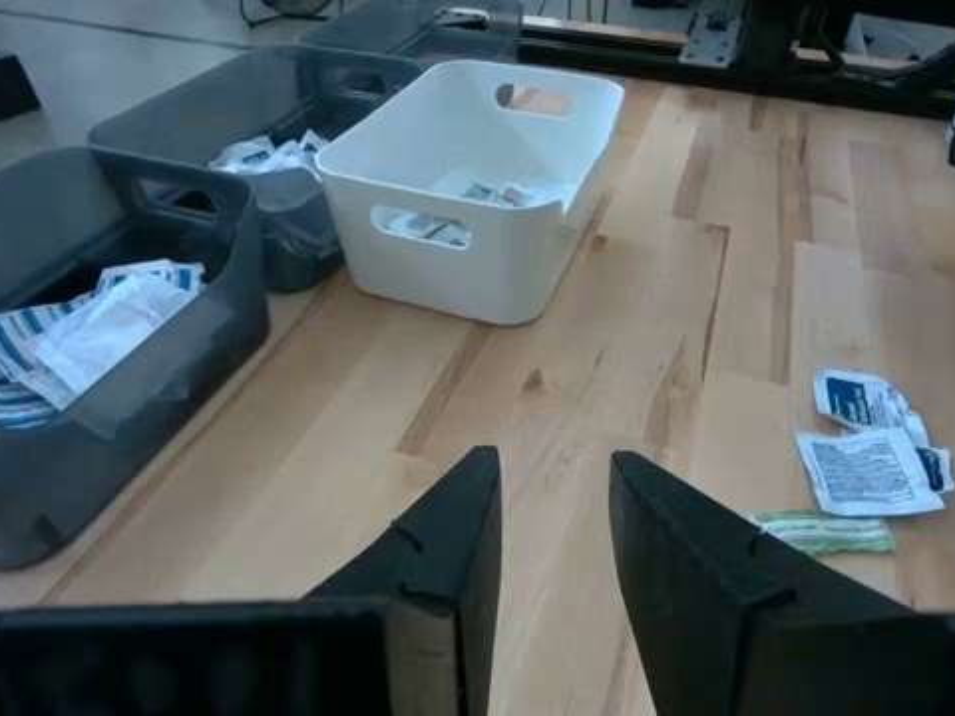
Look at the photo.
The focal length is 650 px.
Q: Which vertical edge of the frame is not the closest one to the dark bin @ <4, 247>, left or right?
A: Right.
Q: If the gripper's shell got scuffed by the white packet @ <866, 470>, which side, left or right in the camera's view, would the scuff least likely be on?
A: Left.
